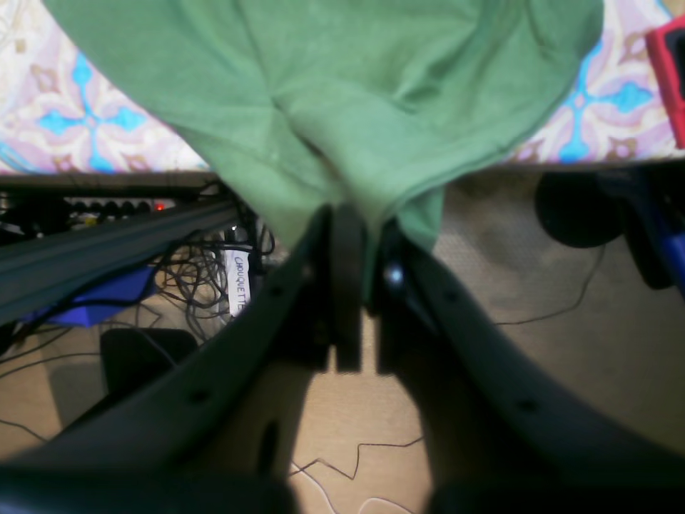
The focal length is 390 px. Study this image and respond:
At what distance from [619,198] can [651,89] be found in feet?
0.329

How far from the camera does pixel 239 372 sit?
6.4cm

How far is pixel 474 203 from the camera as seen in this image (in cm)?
93.0

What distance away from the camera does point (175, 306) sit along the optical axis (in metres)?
1.115

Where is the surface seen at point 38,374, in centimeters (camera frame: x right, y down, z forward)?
(-100.2, 38.7, 132.3)

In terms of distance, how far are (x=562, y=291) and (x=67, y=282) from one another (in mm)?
985

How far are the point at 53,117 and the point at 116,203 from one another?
0.842 m

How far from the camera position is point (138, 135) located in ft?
0.709

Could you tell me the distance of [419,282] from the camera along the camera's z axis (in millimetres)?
85

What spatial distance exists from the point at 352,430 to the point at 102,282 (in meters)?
0.919

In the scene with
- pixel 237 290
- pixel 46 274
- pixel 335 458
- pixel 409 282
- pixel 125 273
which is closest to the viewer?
pixel 409 282

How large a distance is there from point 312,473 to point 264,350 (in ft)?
4.441

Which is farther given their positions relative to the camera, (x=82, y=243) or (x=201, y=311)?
(x=201, y=311)

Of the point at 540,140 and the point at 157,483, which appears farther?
the point at 540,140

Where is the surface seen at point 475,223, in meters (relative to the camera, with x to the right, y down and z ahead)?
(0.326, -0.081, 0.941)

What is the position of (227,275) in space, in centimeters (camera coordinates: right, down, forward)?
(-28.8, 4.6, 99.6)

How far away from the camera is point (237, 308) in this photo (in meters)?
1.029

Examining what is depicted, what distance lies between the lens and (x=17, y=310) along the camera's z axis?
392 mm

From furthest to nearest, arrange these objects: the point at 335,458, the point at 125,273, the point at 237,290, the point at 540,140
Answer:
the point at 335,458, the point at 237,290, the point at 125,273, the point at 540,140

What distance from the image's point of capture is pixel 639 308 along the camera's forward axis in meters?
0.924

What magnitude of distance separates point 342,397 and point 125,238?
83.1cm

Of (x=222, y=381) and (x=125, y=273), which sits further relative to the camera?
(x=125, y=273)

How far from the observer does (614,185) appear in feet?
0.826
